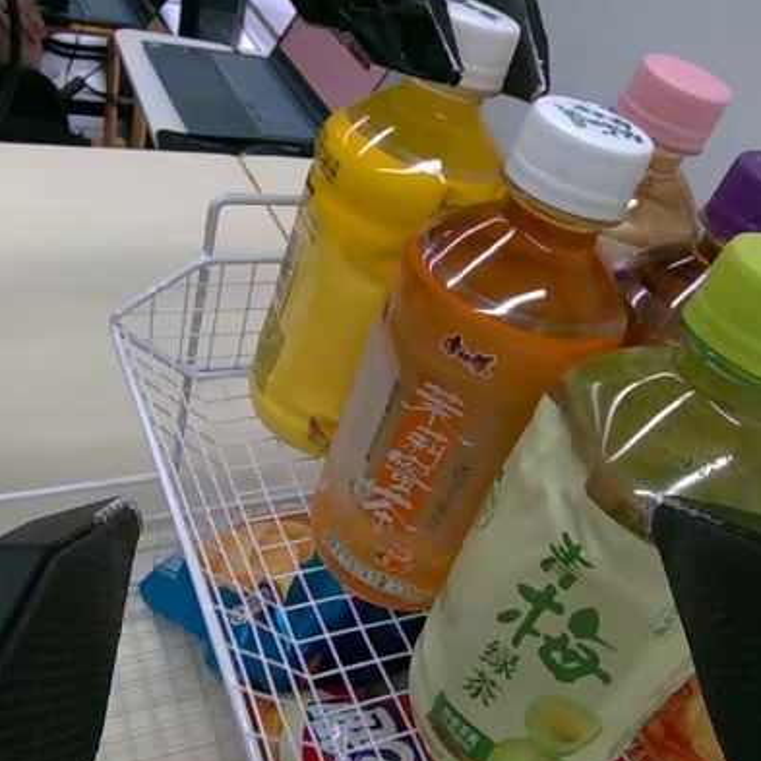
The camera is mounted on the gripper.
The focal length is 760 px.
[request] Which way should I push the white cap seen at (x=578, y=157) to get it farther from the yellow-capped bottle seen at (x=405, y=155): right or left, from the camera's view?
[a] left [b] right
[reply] [b] right
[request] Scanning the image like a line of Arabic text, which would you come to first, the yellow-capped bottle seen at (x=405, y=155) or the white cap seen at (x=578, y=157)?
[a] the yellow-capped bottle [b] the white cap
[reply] [b] the white cap
